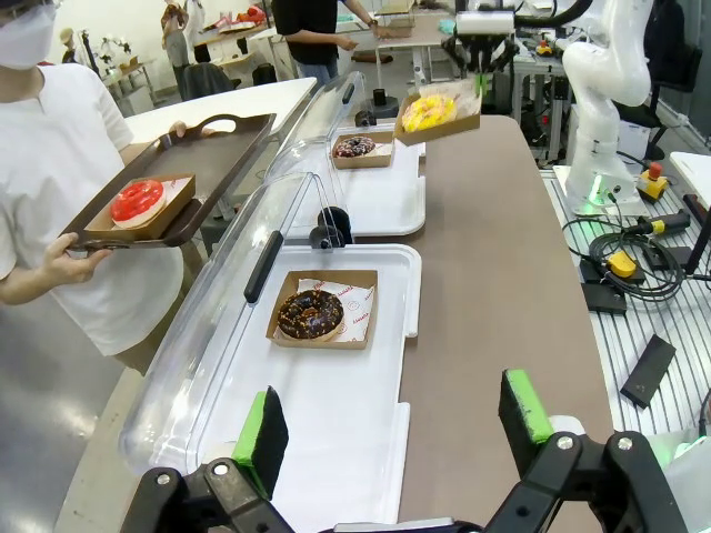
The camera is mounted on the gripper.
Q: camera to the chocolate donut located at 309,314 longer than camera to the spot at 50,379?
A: nope
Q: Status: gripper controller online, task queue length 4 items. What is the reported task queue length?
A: 4 items
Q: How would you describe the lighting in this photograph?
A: The scene is brightly and fairly evenly lit, with some reflections on the shiny surfaces.
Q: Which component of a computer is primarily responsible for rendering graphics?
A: The graphics processing unit (GPU)
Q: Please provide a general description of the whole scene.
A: The photograph shows an indoor workspace with a long table on which donuts in cardboard boxes rest on white trays with clear lids. A person in a white shirt stands at the left with a serving tray, while a white robotic arm is mounted on the right. Other people and tables are visible in the background.
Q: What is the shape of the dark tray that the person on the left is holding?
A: Rectangular with rounded corners
